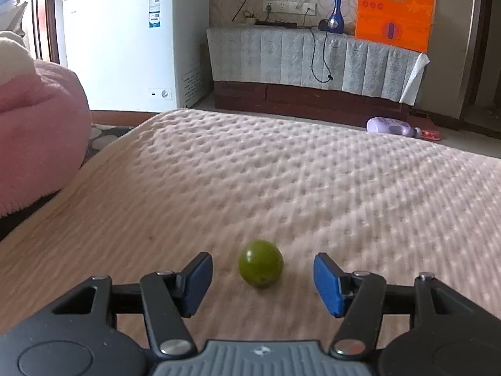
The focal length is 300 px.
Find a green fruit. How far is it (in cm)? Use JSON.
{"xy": [260, 264], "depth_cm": 16.5}
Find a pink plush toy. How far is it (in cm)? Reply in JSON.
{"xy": [19, 116], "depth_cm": 16.5}
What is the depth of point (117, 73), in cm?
146.7
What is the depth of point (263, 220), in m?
0.222
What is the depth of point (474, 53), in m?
1.470
